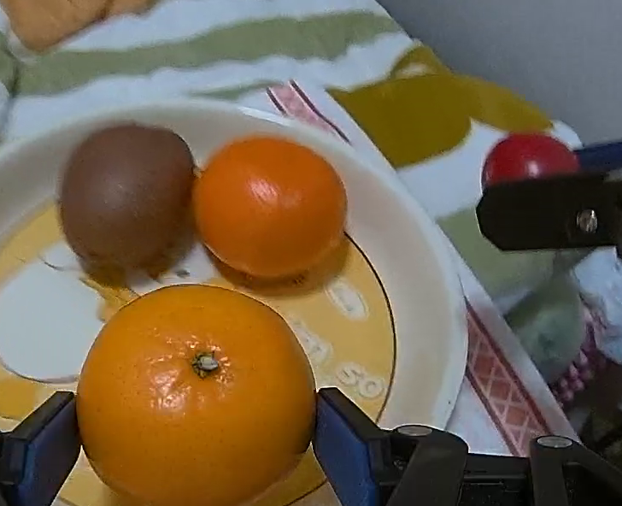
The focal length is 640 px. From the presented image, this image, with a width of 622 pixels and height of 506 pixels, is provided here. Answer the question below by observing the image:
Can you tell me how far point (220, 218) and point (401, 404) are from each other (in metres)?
0.091

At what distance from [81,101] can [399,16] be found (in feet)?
2.001

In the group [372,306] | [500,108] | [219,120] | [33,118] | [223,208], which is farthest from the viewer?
[33,118]

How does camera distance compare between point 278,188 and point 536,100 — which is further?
point 536,100

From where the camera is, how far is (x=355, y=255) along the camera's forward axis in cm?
26.3

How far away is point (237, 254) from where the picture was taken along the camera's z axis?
0.755 feet

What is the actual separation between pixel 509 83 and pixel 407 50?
25.6 centimetres

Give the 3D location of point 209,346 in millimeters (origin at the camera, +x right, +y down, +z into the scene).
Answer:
(-21, 20, 132)

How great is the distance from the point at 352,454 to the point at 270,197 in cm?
12.5

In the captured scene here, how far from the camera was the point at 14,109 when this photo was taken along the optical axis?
1.962 feet

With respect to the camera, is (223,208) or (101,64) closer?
(223,208)

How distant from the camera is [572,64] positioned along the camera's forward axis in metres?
0.735

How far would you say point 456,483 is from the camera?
0.090 metres

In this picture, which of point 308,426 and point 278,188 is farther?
point 278,188

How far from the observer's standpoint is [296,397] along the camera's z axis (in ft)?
0.450

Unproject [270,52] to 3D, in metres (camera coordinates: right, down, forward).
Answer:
(-0.041, -0.225, 0.693)

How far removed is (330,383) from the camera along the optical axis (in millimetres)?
225

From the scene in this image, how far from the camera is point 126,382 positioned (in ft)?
0.418

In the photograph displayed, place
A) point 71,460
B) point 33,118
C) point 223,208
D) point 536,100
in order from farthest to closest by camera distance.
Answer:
1. point 536,100
2. point 33,118
3. point 223,208
4. point 71,460

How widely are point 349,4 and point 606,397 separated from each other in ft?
1.957

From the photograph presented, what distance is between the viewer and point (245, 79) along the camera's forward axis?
64.8cm

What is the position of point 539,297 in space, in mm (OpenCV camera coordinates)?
(214, 40, 567)

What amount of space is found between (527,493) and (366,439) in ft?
0.108
